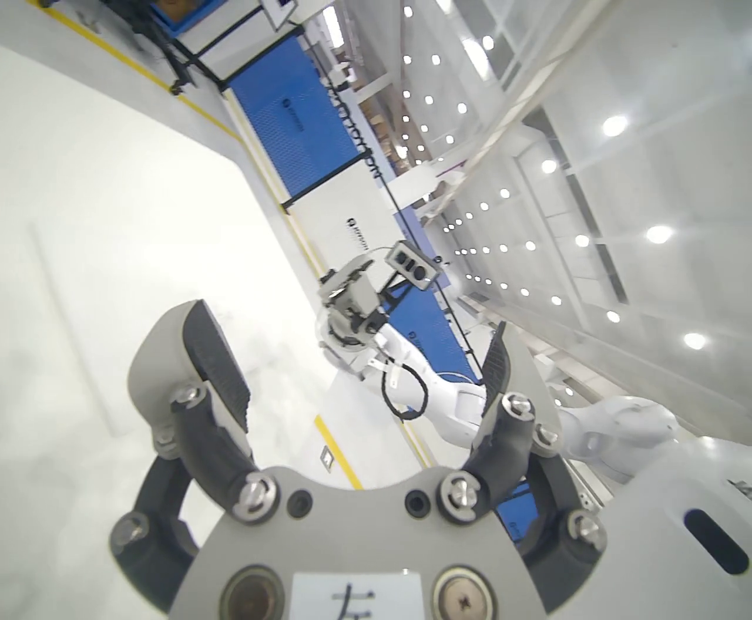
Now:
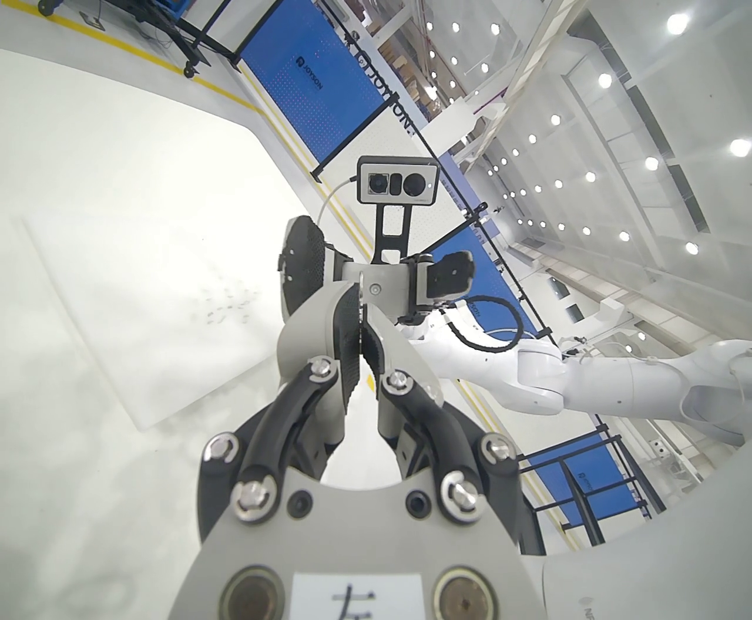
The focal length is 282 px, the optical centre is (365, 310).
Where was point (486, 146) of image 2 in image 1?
[444, 206]
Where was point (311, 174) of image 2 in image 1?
[281, 205]
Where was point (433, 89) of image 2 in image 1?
[404, 149]
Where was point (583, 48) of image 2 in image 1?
[533, 136]
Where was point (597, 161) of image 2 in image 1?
[537, 233]
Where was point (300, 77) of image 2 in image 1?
[284, 116]
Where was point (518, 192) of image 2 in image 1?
[468, 251]
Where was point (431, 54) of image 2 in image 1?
[405, 118]
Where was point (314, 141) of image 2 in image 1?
[289, 176]
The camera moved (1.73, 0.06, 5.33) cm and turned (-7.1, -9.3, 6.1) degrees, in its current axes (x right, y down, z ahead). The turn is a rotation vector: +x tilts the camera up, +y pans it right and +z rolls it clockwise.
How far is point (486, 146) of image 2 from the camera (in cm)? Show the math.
In image 1: (444, 206)
Lens distortion: small
Corrected for the turn = (444, 206) rotated by (7.1, 9.3, -6.1) degrees = (487, 145)
Parallax in x = 487 - 486 = 1 px, too small to triangulate
Depth by eye ≈ 614.7 cm
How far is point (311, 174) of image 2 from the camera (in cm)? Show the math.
In image 1: (281, 205)
Lens distortion: small
Corrected for the turn = (281, 205) rotated by (7.1, 9.3, -6.1) degrees = (313, 176)
Parallax in x = 313 - 311 = 2 px, too small to triangulate
Depth by eye ≈ 310.0 cm
